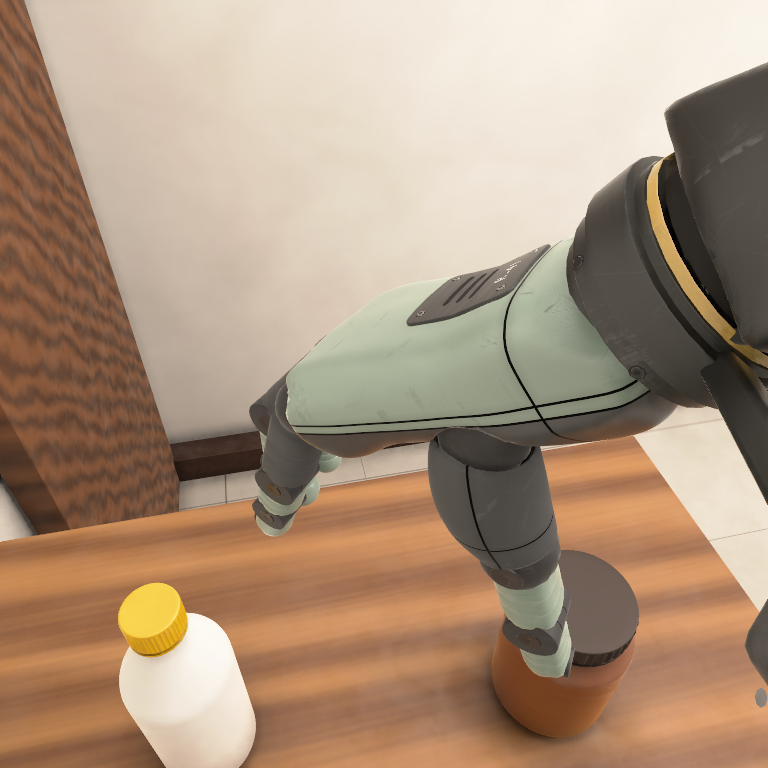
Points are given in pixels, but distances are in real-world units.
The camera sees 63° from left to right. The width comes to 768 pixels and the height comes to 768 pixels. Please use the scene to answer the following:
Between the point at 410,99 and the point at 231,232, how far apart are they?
439 millimetres

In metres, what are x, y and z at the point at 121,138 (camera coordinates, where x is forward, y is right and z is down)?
(1.114, -0.469, -0.439)

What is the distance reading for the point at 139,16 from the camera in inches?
39.41

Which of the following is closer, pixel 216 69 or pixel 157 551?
pixel 157 551

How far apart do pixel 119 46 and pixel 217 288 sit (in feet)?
1.587

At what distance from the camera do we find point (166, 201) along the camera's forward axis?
47.43 inches

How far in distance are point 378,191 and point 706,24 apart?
0.707m

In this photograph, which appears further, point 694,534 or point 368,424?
point 694,534

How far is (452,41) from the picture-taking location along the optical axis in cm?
112.7

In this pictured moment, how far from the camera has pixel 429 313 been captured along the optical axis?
0.628 ft

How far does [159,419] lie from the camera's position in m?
1.468

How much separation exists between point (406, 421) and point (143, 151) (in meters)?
1.139

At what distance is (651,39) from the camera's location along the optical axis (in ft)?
3.945

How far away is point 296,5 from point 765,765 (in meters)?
1.157

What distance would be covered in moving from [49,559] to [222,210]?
84.9 cm

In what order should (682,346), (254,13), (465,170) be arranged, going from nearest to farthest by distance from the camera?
(682,346), (254,13), (465,170)

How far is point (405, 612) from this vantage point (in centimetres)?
52.0

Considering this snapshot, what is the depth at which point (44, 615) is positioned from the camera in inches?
20.32

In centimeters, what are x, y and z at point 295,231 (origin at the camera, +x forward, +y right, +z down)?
(130.4, -18.5, -31.9)

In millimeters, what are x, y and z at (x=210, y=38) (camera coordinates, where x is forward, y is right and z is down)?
(1042, -290, -578)

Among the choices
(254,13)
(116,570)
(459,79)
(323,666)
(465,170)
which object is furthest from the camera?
(465,170)

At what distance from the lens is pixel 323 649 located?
496mm

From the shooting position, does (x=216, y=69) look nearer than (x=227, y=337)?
Yes
